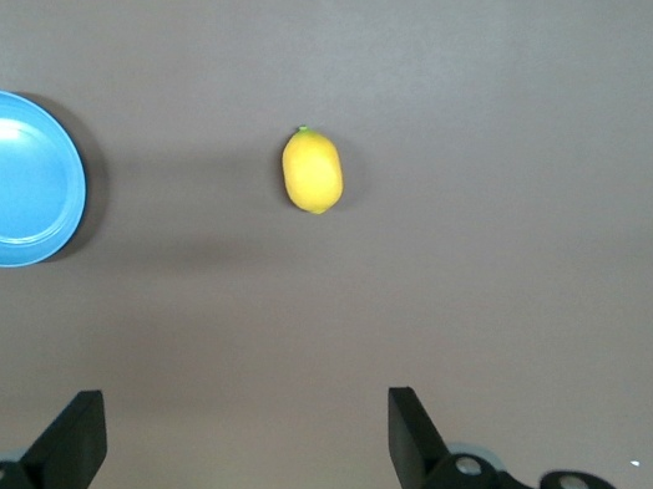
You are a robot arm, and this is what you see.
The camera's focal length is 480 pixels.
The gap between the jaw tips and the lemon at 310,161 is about 33.6 centimeters.
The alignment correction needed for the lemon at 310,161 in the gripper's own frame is 4.5 centimeters right and 8.1 centimeters up.
